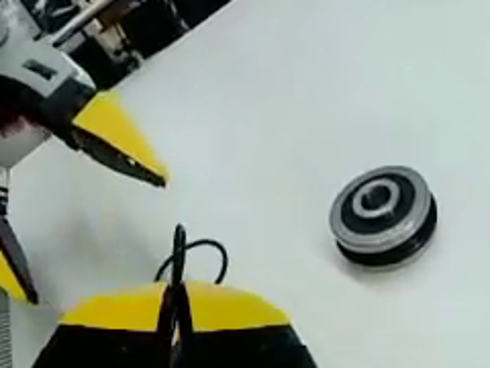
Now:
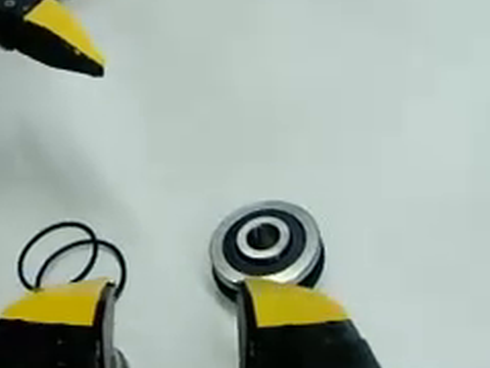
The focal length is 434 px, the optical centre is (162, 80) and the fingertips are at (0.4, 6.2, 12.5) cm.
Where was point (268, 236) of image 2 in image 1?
[380, 196]
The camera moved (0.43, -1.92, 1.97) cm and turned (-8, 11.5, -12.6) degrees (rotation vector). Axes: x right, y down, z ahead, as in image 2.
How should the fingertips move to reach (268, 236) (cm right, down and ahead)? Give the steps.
Match in image 1: (380, 196)
Lens distortion: too large to triangulate
Estimated depth ≈ 14.9 cm
Right of the camera ≈ 3.9 cm
Down from the camera ≈ 5.7 cm
Offset = (right, down, depth) - fingertips = (3.9, 5.7, 14.9) - (0.4, 6.2, 12.5) = (3.5, -0.5, 2.4) cm
Between the fingers? no
